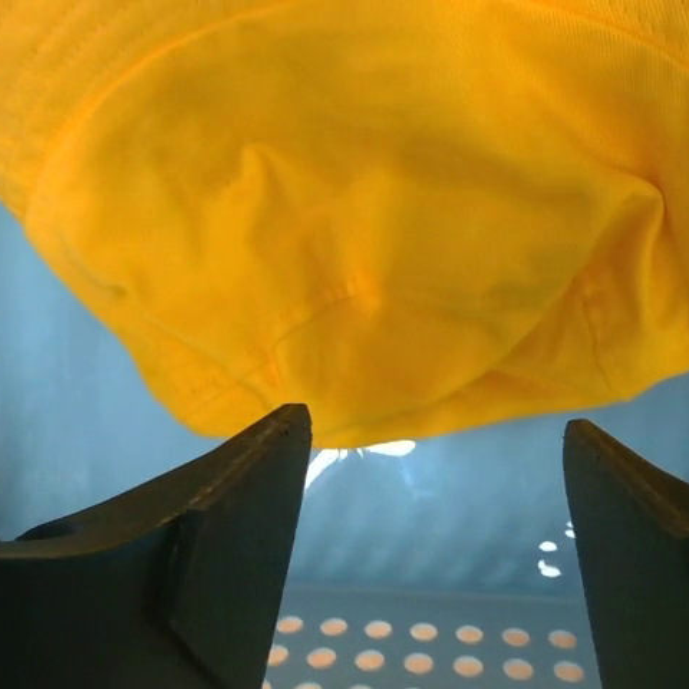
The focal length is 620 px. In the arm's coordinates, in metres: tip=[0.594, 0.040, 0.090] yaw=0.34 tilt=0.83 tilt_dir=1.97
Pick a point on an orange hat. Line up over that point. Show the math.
Orange hat: at (425, 216)
Where the gripper would land: (445, 405)
Error right in the picture ≈ -0.005 m
Error up in the picture ≈ 0.054 m
Picture right, in the arm's axes = (cos(yaw), sin(yaw)) = (cos(0.34), sin(0.34)) = (0.943, 0.333)
Picture up, in the arm's axes = (-sin(yaw), cos(yaw)) = (-0.333, 0.943)
Move = error right × picture right + error up × picture up = -0.005 × (0.943, 0.333) + 0.054 × (-0.333, 0.943) = (-0.023, 0.049) m
Goal = tip + move = (0.594, 0.040) + (-0.023, 0.049) = (0.571, 0.089) m
Length of the move = √((-0.023)² + 0.049²) = 0.054 m
Already lined up (within 0.02 m)? 0.054 ≥ 0.02, so no
